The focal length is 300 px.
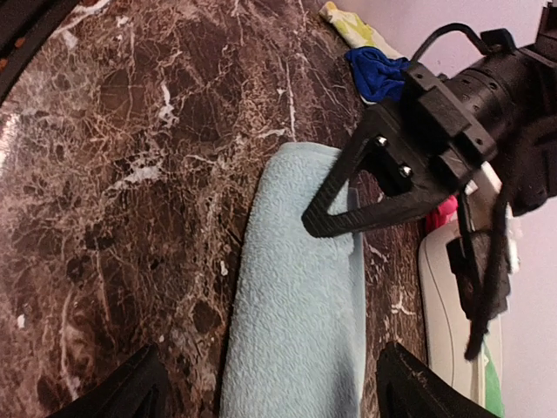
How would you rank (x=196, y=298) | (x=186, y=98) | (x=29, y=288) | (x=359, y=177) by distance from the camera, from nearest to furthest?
(x=29, y=288)
(x=196, y=298)
(x=186, y=98)
(x=359, y=177)

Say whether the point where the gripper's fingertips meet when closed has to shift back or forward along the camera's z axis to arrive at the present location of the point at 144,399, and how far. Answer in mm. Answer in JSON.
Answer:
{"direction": "back", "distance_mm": 20}

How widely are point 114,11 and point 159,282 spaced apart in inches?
6.74

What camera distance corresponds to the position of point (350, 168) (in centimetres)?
16.5

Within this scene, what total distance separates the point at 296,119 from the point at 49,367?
24.3 centimetres

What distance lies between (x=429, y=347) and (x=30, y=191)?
0.42m

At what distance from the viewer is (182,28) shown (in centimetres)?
18.4

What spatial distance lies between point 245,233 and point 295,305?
0.160 feet

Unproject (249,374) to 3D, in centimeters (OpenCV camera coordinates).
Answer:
(-0.9, 7.4, 12.0)

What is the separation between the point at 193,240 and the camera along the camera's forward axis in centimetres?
15.1

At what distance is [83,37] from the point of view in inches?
5.07

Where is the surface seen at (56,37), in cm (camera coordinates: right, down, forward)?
(-11.8, -9.5, 11.6)

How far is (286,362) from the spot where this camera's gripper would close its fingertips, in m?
0.04

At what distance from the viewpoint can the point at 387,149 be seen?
0.15m

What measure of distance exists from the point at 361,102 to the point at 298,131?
0.605ft

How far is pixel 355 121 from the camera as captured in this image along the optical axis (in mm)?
341

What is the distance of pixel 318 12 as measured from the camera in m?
0.39

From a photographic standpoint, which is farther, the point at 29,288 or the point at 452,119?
the point at 452,119

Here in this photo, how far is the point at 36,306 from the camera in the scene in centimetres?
8.9

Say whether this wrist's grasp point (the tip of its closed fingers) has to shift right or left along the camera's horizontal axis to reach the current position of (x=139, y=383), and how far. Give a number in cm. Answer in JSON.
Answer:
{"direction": "left", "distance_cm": 3.8}

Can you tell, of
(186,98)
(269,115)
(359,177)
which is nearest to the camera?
(186,98)

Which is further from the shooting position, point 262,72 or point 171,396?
point 262,72

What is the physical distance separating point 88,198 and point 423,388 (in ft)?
0.47

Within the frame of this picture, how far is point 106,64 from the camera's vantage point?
0.14 m

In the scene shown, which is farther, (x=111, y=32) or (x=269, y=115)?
(x=269, y=115)

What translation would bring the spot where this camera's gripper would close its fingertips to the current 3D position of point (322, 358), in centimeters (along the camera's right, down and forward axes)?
(2.5, 2.0, 3.7)

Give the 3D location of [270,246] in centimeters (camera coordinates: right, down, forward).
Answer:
(0.0, 1.8, 14.9)
